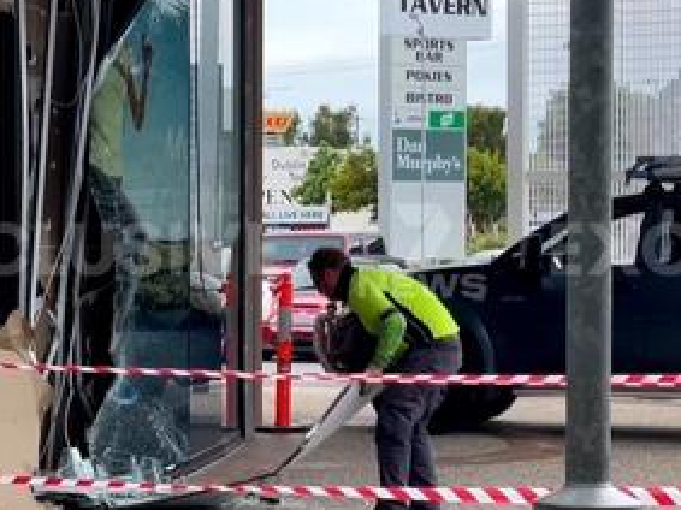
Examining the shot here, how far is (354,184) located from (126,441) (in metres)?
65.8

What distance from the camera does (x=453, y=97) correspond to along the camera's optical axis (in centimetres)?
2711

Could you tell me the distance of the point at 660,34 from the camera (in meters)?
25.5

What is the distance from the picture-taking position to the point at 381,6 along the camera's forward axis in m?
27.1

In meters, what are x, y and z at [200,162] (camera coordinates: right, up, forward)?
(-0.92, 0.61, 13.67)

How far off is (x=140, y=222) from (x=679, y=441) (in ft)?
18.6

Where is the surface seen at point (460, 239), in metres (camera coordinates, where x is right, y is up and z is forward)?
(1.65, 0.21, 28.44)

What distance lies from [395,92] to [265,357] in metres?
4.42

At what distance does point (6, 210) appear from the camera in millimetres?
11222

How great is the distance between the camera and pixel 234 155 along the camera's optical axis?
14.7 metres

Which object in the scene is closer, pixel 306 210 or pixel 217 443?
pixel 217 443

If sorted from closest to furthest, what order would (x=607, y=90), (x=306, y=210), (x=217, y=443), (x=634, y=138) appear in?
(x=607, y=90) < (x=217, y=443) < (x=634, y=138) < (x=306, y=210)

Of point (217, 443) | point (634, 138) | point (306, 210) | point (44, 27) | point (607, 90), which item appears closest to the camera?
point (607, 90)

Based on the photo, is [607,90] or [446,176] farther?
[446,176]

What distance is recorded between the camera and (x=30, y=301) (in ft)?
37.3

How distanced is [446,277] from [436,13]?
1073cm

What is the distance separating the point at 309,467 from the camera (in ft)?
46.4

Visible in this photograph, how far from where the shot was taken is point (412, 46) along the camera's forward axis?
26.8m

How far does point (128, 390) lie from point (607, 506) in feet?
22.4

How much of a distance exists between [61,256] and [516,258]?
5528 mm

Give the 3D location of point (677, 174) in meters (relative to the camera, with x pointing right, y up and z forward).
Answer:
(2.54, 0.61, 15.68)

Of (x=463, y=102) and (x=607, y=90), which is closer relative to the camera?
(x=607, y=90)

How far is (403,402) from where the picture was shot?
1119 cm
